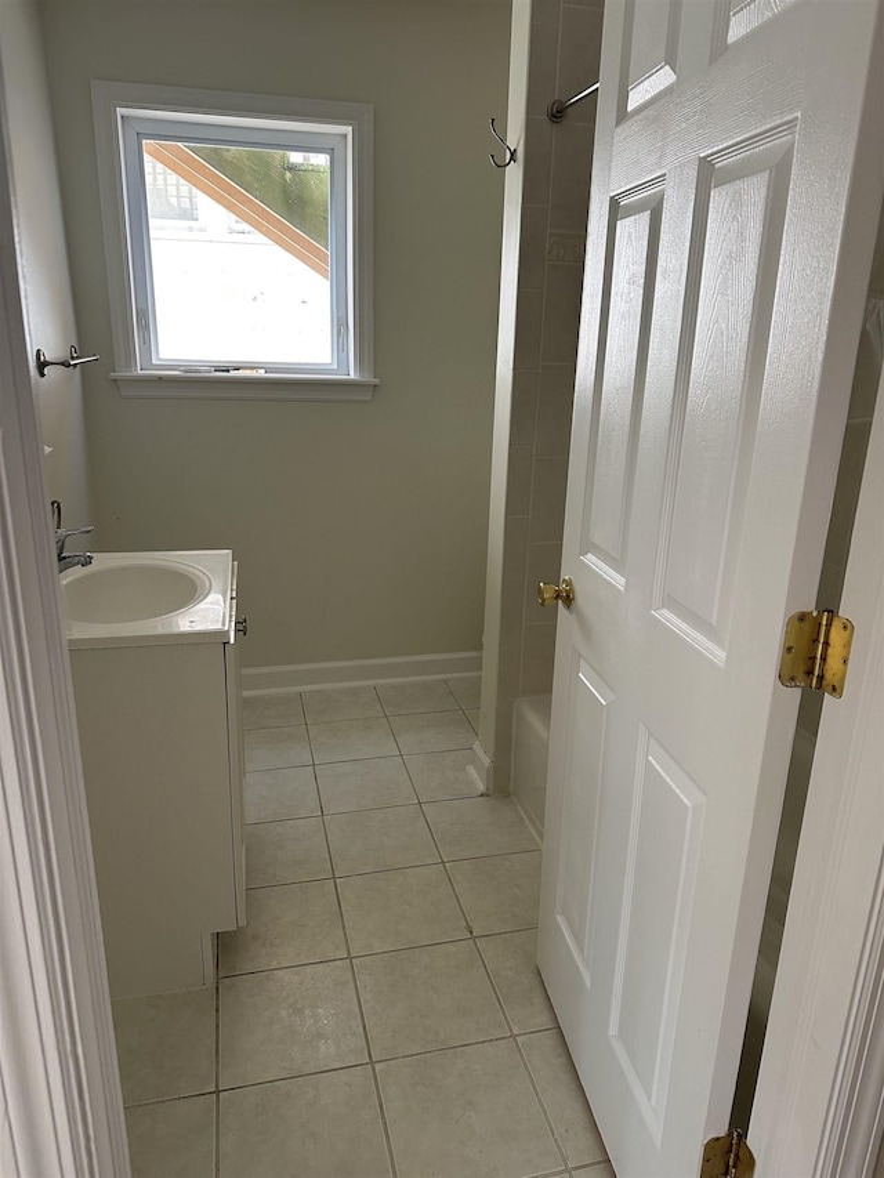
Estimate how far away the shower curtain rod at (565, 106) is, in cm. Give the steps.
Edge pixels: (548, 120), (597, 81)
True size ≈ 16.1 cm
Size in the image = √((597 − 548)² + (120 − 81)²) = 63 px
Focal length ≈ 810 px
Distance = focal length × true size / size in the image = 810 × 16.1 / 63 = 207.0 cm
